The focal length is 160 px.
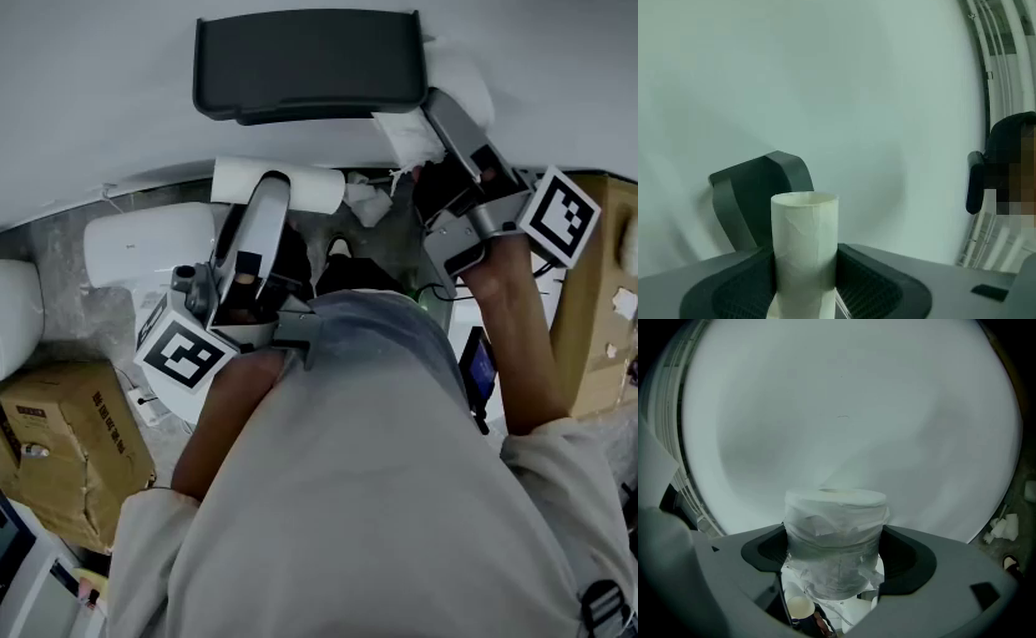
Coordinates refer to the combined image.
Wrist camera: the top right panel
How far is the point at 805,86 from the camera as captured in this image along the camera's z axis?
0.712 ft

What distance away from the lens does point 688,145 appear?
0.450 feet

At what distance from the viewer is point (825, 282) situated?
0.256 feet

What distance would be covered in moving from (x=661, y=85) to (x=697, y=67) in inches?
1.91

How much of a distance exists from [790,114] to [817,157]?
0.075 meters

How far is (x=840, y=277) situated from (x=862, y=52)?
32.5 centimetres

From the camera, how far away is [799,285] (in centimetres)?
7.2

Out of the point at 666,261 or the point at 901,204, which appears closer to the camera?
the point at 666,261

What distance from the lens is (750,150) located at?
0.182 m

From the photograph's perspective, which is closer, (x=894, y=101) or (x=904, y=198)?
(x=894, y=101)

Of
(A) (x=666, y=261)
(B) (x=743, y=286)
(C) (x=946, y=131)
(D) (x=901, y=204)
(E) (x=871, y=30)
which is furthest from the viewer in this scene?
(C) (x=946, y=131)

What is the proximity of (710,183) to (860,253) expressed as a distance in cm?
18.1

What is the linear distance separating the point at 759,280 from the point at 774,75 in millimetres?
218

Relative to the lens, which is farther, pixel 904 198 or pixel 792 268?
pixel 904 198

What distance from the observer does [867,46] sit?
27.6cm

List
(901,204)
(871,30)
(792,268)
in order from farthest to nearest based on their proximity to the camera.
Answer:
1. (901,204)
2. (871,30)
3. (792,268)

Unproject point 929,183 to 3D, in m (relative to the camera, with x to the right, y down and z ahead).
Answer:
(0.286, 0.068, 0.484)

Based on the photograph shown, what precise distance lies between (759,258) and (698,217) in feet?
0.525

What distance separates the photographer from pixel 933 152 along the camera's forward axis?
474 millimetres

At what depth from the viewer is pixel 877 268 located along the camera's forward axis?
6.1 centimetres

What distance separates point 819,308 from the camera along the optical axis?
7.6 centimetres

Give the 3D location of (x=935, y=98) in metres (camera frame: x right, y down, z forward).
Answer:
(0.294, -0.179, 0.451)

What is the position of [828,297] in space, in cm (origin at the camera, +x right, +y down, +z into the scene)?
(-0.1, 8.2, 8.0)
